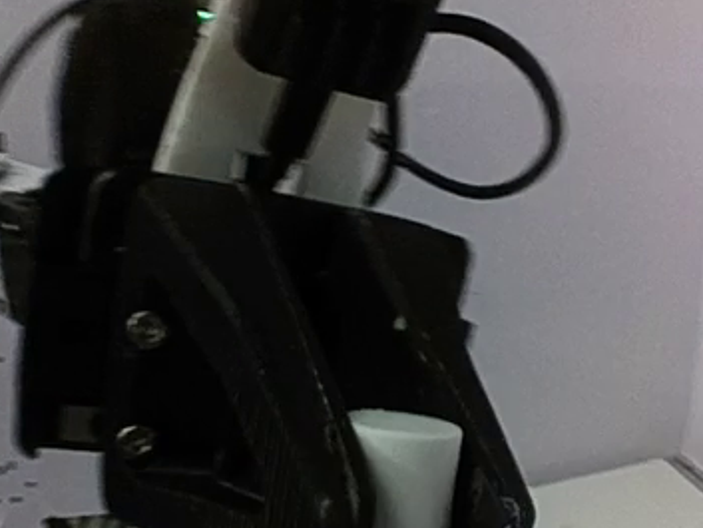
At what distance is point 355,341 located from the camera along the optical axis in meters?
0.11

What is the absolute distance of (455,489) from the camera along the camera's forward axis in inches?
3.10

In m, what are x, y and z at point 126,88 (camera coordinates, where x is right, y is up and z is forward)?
(-0.066, 0.053, 0.193)

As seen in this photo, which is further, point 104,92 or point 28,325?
point 104,92

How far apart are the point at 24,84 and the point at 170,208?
0.62 m

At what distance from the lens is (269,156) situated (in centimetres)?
14.7

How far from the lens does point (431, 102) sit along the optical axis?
0.70 meters

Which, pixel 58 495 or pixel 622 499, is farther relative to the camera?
pixel 622 499

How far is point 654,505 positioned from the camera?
2.414 feet

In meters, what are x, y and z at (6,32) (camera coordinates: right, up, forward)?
(-0.341, 0.237, 0.605)

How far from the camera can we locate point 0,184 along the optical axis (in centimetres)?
29.9

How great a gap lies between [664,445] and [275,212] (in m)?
0.91

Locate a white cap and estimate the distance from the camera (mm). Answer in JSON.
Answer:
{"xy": [403, 525], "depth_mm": 73}

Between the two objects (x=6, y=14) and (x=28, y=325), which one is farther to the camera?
(x=6, y=14)

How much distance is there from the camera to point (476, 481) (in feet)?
0.26

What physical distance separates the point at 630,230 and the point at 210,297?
0.77 m

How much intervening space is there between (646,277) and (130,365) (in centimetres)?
79.3

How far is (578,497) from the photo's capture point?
2.539 ft
